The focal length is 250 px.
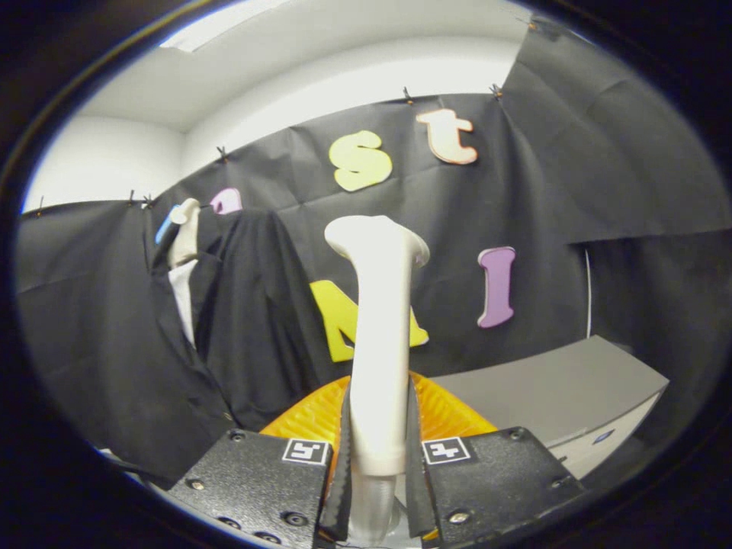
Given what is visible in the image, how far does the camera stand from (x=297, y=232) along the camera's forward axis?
2.494ft

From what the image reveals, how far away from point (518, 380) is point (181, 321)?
678mm

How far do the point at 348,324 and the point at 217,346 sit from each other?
44.0cm

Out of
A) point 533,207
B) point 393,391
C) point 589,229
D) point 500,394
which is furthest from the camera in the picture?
point 533,207

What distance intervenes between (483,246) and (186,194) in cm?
126.3

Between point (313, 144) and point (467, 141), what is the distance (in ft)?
1.738

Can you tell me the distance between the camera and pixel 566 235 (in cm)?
56.8

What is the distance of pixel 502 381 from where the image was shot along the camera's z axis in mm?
391

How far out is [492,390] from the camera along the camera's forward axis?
37.7cm

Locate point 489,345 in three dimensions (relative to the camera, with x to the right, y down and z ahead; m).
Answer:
(0.397, 0.266, 0.696)

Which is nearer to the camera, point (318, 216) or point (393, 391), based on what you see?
point (393, 391)

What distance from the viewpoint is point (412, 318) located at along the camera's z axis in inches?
28.45

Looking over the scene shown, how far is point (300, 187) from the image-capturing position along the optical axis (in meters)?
0.756

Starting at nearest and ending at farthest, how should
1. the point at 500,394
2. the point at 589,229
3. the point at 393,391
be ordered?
the point at 393,391 → the point at 500,394 → the point at 589,229

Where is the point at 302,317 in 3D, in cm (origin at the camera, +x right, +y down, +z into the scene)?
(-9.6, 7.4, 35.7)

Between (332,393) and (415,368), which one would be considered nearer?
(332,393)

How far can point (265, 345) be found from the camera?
33.7 cm

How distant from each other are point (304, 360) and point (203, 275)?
22.9 centimetres

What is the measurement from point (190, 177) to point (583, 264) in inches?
65.90

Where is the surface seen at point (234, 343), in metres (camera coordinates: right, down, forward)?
(-0.214, 0.125, 0.340)

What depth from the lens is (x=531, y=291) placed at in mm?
658

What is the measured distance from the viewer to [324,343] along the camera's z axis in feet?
1.204
